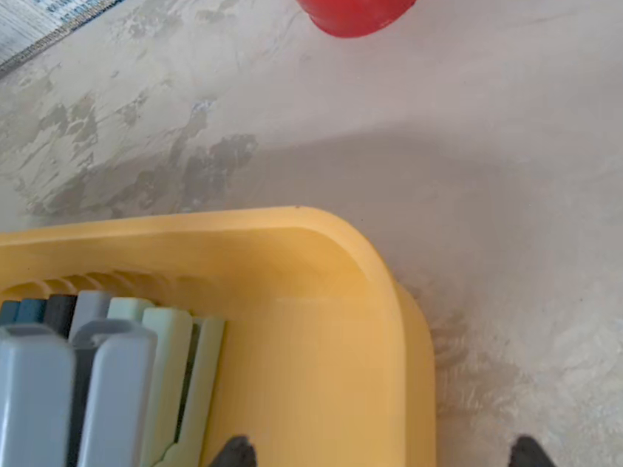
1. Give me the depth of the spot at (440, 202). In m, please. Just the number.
0.234
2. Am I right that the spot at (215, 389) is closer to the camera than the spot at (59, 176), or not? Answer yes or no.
yes
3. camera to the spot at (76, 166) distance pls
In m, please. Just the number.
0.421
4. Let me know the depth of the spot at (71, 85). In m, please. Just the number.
0.462
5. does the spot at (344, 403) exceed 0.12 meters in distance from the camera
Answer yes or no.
yes
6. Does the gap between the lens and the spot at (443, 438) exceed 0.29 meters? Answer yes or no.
no
